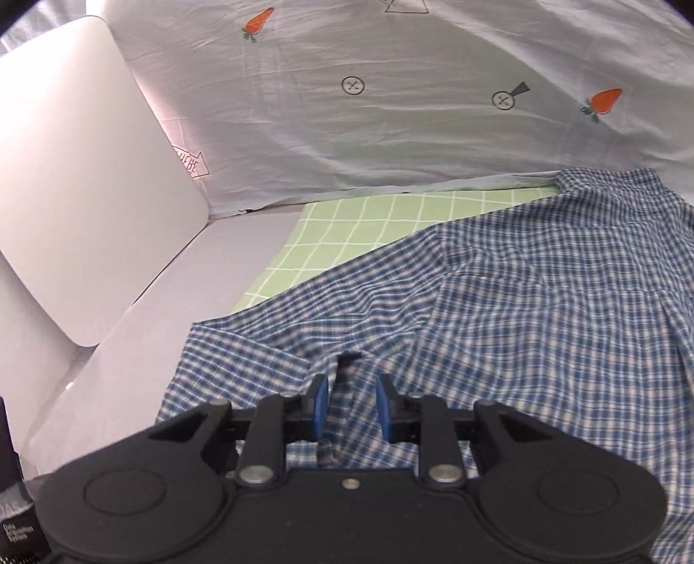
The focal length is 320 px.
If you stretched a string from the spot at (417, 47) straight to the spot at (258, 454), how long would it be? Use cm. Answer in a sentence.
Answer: Measured in 3D, the distance from the spot at (417, 47) to the spot at (258, 454) is 40.8 cm.
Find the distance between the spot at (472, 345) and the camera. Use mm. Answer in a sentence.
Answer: Seen from the camera, the spot at (472, 345) lies at a depth of 216 mm.
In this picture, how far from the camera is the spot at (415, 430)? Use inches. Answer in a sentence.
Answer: From the lens, the spot at (415, 430) is about 3.4 in away.
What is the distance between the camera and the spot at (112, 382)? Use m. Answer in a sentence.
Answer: In camera coordinates, the spot at (112, 382) has a depth of 0.320 m.
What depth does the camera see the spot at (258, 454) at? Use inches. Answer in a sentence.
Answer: The spot at (258, 454) appears at a camera distance of 2.4 in.
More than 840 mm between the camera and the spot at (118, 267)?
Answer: No.
